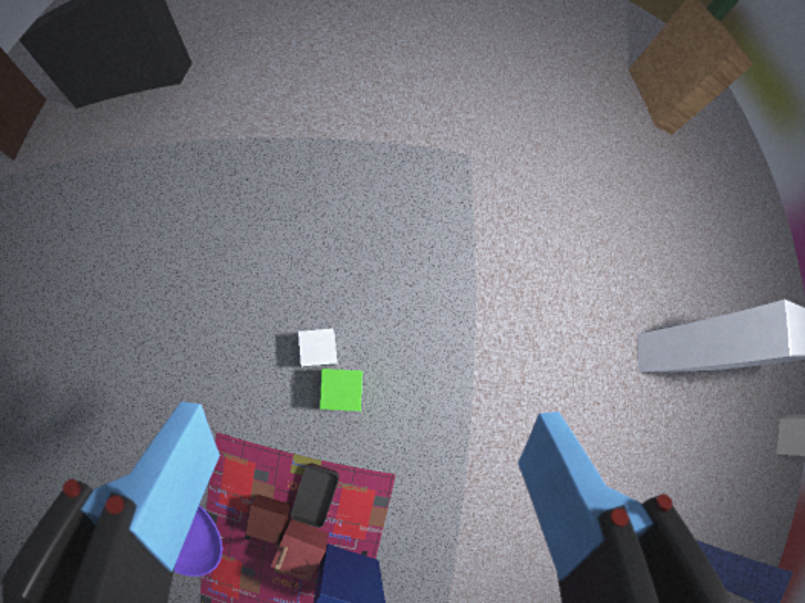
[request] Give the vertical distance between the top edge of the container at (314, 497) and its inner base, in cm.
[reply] 1.5
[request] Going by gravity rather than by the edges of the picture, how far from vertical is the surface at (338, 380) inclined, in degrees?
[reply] 90
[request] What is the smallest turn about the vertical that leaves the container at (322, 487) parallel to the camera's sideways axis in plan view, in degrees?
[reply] 73
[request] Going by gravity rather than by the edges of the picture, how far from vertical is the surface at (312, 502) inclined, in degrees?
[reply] 90
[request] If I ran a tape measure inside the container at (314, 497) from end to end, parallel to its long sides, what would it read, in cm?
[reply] 8.8
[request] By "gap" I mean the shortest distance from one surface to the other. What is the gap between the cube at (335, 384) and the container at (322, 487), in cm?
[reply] 8.7
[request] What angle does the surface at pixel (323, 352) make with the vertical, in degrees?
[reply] 90
